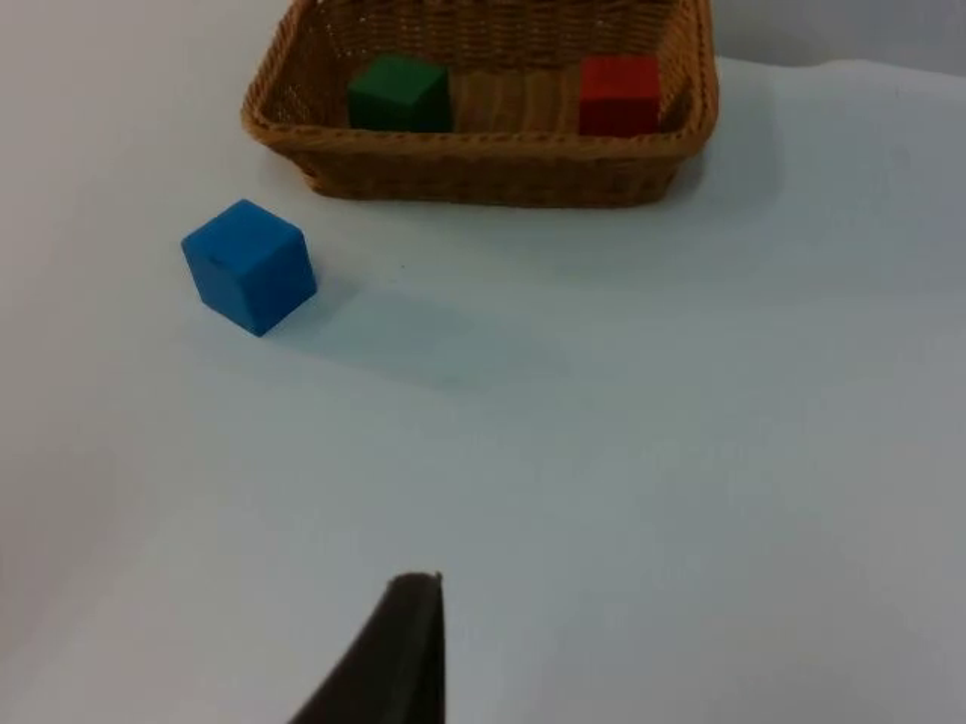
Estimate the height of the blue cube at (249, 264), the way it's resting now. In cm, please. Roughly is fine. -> It stands 5 centimeters high.
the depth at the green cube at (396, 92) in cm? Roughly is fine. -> Its depth is about 59 centimeters.
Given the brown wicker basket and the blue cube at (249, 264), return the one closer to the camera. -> The blue cube is nearer the lens.
